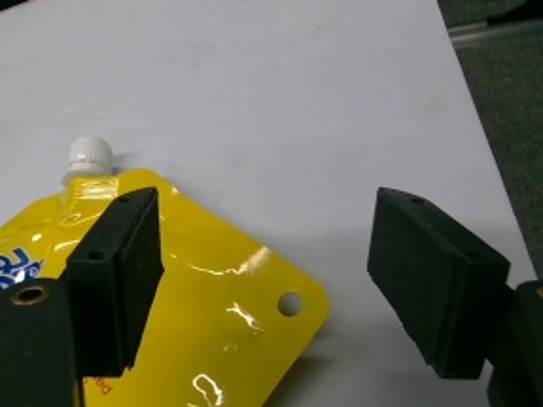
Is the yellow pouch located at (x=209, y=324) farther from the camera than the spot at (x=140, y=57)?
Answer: No.
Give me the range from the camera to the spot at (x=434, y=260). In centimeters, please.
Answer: 7.8 centimeters or so.
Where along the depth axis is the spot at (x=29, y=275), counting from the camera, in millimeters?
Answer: Somewhere near 161 millimeters.
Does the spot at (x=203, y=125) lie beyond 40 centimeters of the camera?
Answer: No.
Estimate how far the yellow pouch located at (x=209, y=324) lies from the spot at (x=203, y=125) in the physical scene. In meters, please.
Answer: Around 0.105 meters.
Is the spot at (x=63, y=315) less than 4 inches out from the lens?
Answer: Yes.
